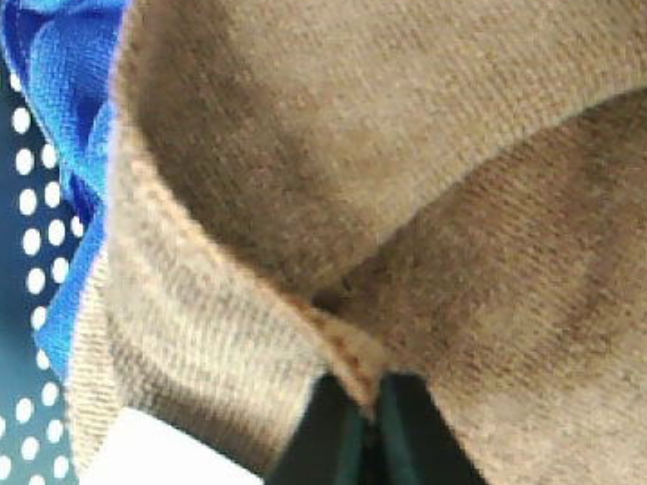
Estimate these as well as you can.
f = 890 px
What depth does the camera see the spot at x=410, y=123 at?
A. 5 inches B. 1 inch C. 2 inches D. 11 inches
A
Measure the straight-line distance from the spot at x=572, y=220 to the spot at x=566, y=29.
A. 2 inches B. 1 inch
B
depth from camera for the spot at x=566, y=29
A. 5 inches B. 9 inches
A
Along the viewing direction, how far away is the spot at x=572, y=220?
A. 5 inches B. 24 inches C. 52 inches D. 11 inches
A
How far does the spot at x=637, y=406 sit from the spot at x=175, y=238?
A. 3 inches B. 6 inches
A
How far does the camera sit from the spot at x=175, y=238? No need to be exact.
5 inches.
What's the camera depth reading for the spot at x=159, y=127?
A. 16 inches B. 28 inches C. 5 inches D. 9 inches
C
